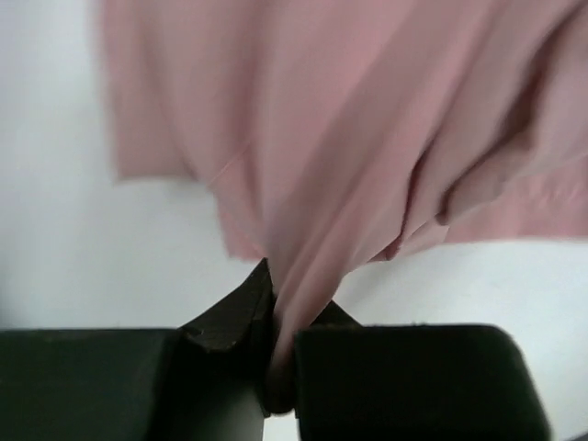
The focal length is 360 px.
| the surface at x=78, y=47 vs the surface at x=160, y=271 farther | surface at x=160, y=271 |
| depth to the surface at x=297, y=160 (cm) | 15 |
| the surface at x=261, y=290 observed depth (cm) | 10 |
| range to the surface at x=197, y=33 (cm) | 16 |
